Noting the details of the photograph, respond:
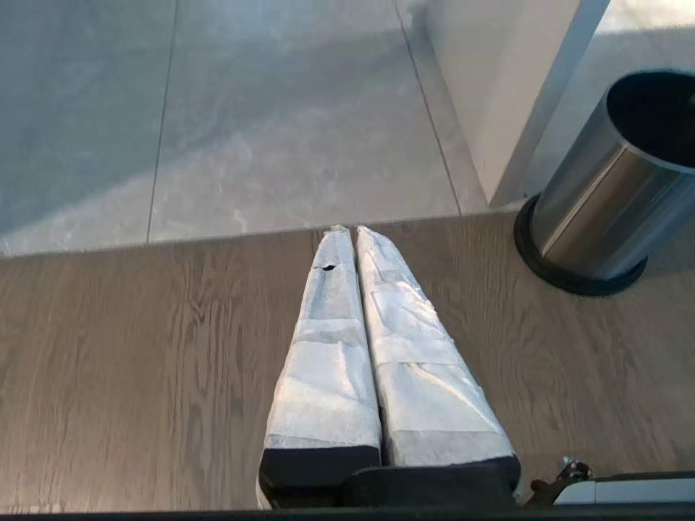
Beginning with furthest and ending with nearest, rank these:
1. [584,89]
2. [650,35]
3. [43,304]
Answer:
1. [650,35]
2. [584,89]
3. [43,304]

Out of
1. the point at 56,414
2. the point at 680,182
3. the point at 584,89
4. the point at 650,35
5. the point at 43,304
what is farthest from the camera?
the point at 650,35

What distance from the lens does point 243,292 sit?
32.62 inches

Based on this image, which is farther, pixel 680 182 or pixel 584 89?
pixel 584 89

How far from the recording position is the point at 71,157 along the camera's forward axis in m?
0.987

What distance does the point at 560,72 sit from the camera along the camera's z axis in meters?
0.687

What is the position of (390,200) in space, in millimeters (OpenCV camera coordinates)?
(82, -119, 952)

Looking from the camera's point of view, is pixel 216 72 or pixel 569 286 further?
pixel 216 72

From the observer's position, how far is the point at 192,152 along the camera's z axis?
39.62 inches

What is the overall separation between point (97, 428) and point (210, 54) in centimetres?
93.8

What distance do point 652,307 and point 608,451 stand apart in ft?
0.909

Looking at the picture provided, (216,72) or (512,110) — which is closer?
(512,110)

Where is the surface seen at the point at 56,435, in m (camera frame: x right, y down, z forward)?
(-0.450, 0.271, 0.685)

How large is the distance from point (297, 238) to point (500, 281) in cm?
37.8

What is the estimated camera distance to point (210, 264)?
85.7cm

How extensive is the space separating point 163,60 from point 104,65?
152 mm

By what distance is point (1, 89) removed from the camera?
3.609ft

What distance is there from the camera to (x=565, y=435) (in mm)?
723

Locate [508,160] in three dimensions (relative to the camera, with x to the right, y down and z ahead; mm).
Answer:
(276, -173, 841)

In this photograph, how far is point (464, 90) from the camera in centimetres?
102.2

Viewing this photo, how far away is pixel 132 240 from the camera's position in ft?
2.877

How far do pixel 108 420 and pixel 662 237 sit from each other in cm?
88.9

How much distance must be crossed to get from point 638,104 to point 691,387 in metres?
0.446
